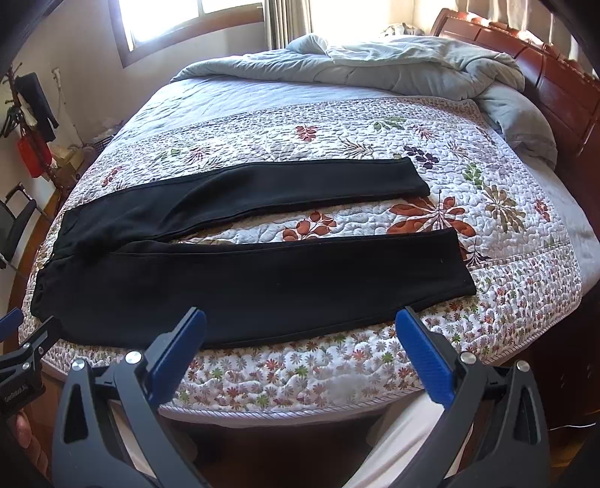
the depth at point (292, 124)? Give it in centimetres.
Close to 53.3 centimetres.
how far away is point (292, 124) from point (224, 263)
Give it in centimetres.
They're about 41.9 centimetres apart.
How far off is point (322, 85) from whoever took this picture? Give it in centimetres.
It's about 76.0 centimetres away.
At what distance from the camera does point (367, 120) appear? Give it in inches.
Roughly 20.6 inches from the viewpoint.
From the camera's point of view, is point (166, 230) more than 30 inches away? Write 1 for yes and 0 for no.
0
